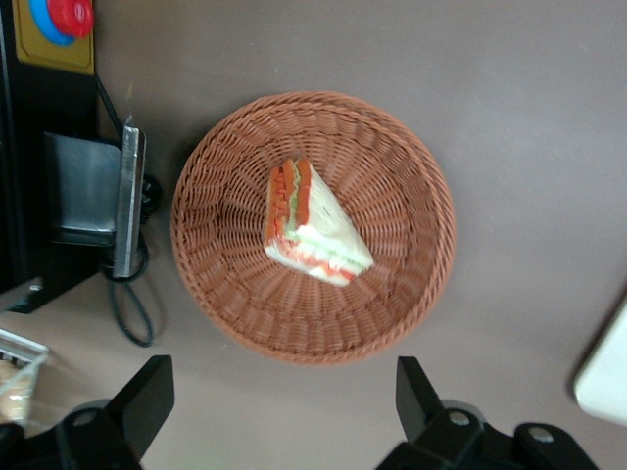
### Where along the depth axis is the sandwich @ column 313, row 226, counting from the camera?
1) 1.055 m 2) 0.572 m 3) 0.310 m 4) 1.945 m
3)

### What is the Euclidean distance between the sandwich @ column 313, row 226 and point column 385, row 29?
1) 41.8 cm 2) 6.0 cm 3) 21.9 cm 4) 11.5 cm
3)

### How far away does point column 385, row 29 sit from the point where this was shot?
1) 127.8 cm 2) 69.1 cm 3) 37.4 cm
3)

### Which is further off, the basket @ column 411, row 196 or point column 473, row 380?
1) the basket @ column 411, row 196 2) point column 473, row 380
2)

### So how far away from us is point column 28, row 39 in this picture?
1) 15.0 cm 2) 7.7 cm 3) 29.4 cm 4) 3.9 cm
3)

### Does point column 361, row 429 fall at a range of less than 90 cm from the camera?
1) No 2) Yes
2)

